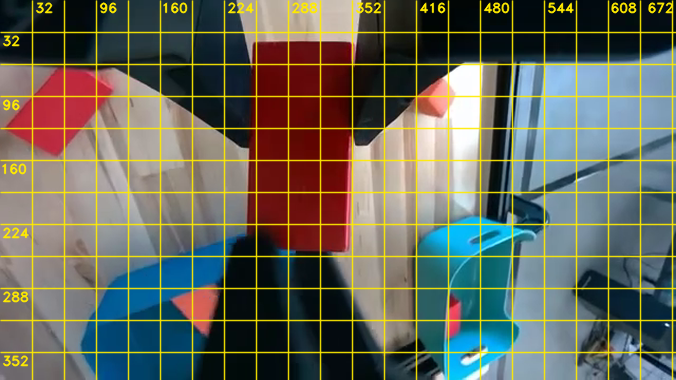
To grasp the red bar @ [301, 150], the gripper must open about 0.029m.
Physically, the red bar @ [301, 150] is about 0.058m in length.
